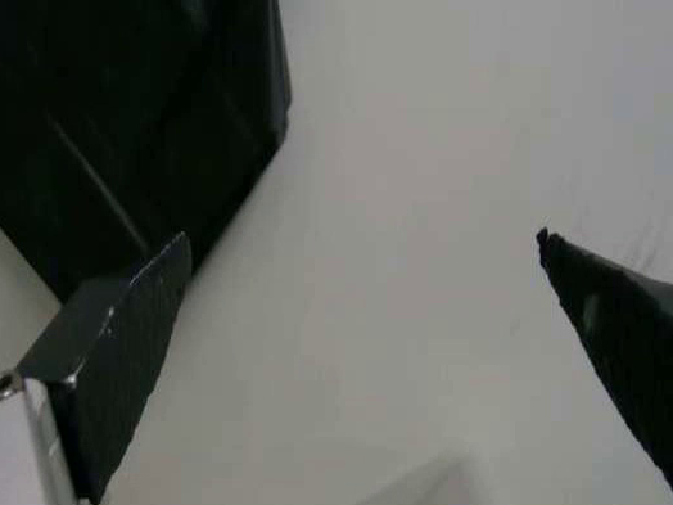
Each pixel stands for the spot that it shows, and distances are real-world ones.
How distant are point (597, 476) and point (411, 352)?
0.876ft

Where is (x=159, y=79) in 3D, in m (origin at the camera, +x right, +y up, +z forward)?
(-0.176, 0.129, 0.405)

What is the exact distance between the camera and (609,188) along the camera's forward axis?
1.575 feet

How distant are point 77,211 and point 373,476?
40.0 cm

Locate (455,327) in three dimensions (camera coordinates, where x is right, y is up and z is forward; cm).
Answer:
(13.7, -6.5, 49.0)

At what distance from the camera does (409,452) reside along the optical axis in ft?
1.665

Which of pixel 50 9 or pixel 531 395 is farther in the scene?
pixel 531 395

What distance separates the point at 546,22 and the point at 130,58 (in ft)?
1.426

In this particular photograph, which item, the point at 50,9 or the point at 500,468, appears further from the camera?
the point at 500,468

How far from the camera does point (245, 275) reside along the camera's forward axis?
0.467 meters

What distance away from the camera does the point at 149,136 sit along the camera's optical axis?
410 millimetres

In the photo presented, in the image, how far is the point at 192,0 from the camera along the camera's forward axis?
1.288 ft

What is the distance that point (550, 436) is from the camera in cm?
51.6

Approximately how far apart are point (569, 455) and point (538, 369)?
9.6 centimetres

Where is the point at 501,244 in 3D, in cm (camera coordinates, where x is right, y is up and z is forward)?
(18.7, 0.7, 48.1)

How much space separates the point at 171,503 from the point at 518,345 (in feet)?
1.436

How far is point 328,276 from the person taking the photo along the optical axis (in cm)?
47.3

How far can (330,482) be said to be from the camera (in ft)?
1.662

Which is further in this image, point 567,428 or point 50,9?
point 567,428

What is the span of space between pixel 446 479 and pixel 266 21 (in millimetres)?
441

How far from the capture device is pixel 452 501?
51.8 cm
